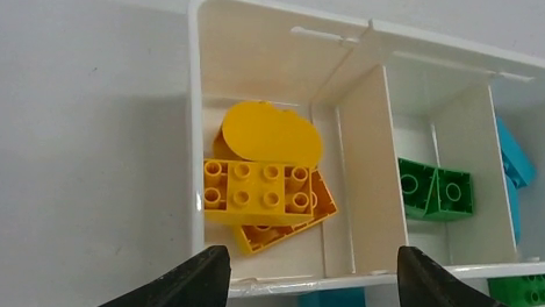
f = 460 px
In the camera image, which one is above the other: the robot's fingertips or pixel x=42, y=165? pixel x=42, y=165
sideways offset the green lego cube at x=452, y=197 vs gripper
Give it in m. right: 0.09 m
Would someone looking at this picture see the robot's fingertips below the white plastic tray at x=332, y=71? yes
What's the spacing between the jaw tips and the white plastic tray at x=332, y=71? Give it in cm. 17 cm
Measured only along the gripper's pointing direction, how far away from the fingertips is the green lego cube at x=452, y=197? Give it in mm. 127 mm
